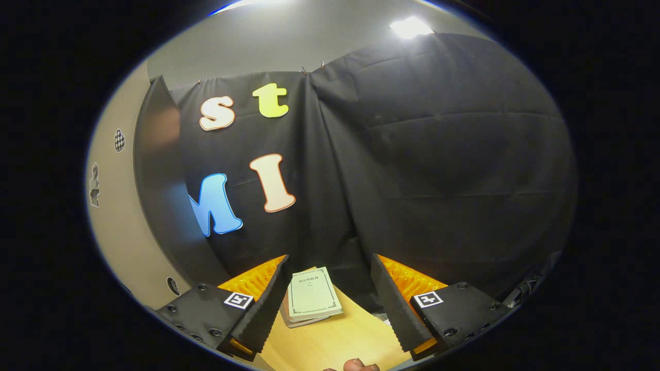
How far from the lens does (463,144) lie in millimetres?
426

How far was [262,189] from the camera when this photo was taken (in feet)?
2.234

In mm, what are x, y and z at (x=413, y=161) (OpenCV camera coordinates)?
(319, -126, 576)

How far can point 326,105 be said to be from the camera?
2.491 feet

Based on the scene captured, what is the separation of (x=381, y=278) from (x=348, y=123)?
74.4cm

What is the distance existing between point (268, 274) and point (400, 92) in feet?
2.408

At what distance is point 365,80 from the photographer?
0.583m

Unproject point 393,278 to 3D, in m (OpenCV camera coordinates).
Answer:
(0.046, 0.074, 0.099)

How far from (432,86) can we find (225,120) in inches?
34.68

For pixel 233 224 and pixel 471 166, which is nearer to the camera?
pixel 471 166

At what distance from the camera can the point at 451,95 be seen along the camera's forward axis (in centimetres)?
38.5

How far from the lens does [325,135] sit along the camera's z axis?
30.68 inches

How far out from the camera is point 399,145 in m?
0.592

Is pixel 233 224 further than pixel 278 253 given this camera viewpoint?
No

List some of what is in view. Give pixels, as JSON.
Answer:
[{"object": "wooden table", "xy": [340, 345]}]

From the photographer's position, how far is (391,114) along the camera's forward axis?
0.572 m

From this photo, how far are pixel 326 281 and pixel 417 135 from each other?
663 millimetres

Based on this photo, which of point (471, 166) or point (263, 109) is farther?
point (263, 109)
